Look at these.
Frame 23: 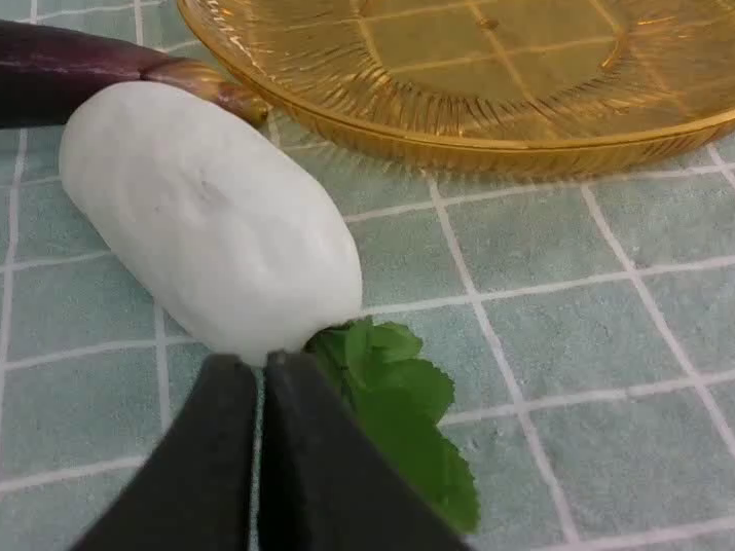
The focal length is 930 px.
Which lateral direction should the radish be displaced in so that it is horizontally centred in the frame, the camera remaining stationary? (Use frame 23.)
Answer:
right
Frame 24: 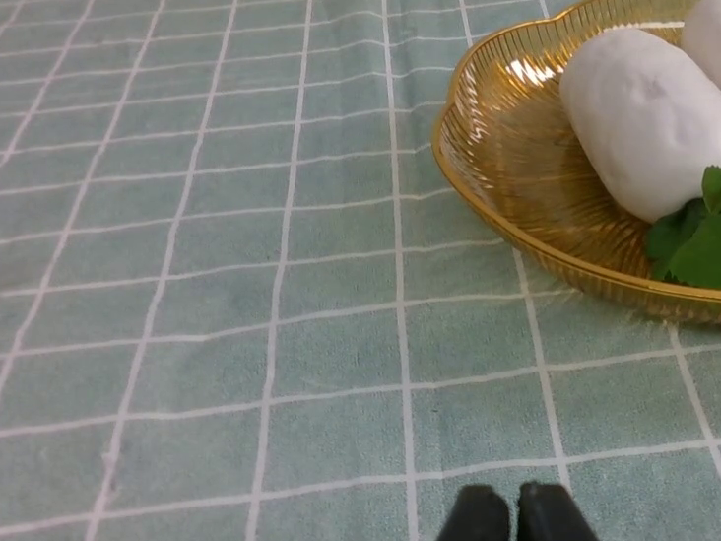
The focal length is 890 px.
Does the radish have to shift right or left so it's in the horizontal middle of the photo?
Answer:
left
